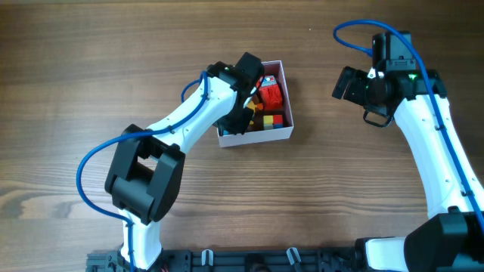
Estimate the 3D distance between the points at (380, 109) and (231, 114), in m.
0.30
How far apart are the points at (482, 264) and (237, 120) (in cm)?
49.9
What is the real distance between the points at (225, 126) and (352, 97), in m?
0.28
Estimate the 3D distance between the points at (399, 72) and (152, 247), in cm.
52.6
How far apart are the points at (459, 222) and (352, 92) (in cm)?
35.7
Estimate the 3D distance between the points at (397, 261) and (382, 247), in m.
0.06
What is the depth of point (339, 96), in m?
0.73
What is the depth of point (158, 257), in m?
0.69
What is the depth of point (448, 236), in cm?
39.6
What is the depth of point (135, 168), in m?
0.51
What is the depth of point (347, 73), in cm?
71.9
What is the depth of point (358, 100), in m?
0.70
